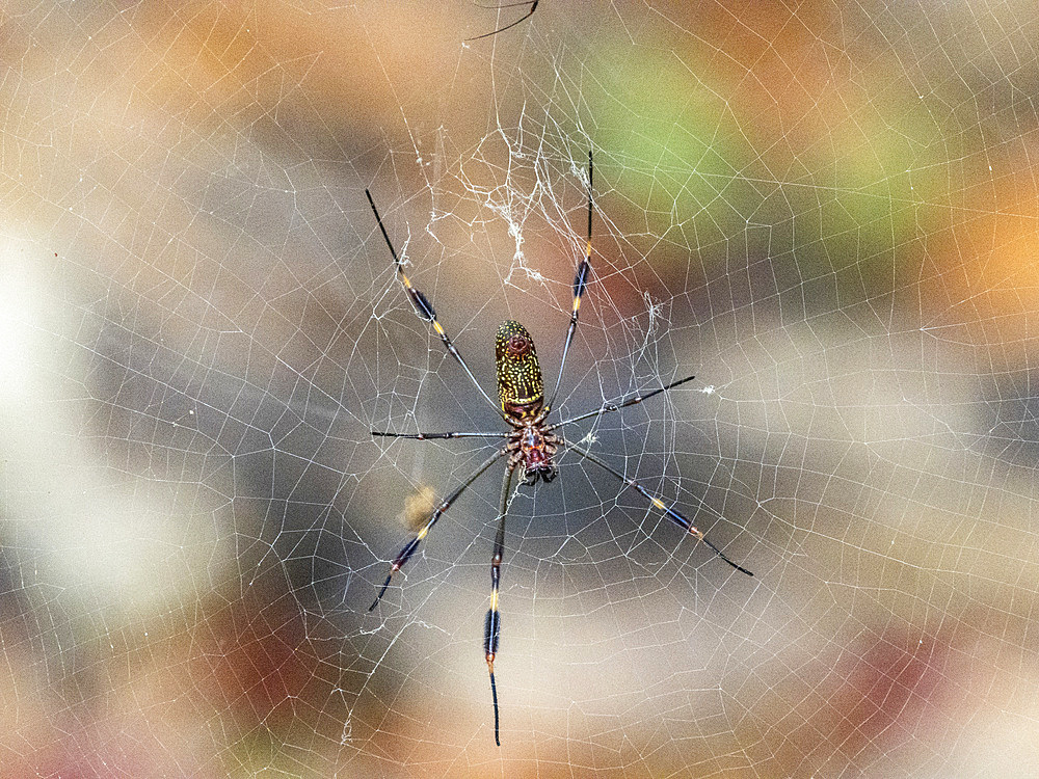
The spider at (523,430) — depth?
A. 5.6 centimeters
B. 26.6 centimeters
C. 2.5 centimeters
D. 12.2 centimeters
D
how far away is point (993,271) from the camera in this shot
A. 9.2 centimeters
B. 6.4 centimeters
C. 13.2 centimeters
C
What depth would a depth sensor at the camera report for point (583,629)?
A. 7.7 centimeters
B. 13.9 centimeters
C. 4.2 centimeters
B
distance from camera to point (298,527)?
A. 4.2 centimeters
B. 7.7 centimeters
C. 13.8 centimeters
C
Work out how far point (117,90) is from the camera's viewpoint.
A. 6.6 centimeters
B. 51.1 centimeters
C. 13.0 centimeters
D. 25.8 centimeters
C
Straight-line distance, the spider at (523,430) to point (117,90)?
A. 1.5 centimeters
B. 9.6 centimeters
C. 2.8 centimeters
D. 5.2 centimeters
B
